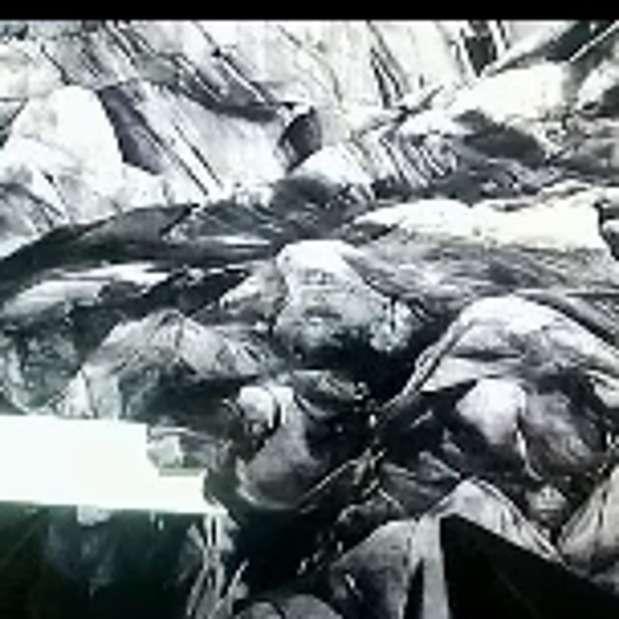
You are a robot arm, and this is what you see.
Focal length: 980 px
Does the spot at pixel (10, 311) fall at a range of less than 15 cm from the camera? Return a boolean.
False
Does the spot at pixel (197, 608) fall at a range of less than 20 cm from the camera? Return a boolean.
False
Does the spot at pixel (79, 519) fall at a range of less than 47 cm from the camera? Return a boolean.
True
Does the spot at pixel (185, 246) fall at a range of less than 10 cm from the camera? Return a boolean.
False
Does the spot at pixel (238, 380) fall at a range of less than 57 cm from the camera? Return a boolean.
True
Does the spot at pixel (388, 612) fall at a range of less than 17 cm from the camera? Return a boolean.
False
